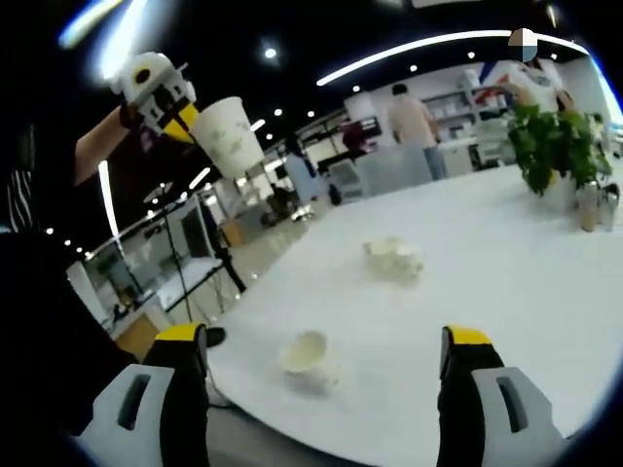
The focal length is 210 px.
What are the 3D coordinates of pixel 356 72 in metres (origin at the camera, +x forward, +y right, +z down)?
(3.529, 0.787, -3.723)

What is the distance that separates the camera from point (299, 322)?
0.444 m

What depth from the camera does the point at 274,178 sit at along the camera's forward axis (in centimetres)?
515.0

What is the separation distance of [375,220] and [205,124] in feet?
2.509

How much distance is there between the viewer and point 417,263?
0.370 m

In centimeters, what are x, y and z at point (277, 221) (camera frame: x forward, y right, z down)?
(535.1, -115.4, -41.5)

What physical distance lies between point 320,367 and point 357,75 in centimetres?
524.9

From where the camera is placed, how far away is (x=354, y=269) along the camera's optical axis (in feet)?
1.841

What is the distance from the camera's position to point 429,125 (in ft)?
6.221

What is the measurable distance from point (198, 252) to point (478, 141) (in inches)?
118.84

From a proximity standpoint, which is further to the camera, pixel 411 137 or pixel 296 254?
pixel 411 137

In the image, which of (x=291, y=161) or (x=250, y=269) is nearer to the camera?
(x=291, y=161)

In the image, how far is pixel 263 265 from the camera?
10.916 feet

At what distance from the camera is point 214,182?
4940 mm

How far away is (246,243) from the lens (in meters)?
5.190

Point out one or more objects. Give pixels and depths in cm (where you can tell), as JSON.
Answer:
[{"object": "white table", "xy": [506, 263]}, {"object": "white paper cup", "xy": [230, 136], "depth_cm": 17.9}]

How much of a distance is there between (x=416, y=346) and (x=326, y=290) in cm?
29.6

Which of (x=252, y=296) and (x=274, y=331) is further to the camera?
(x=252, y=296)
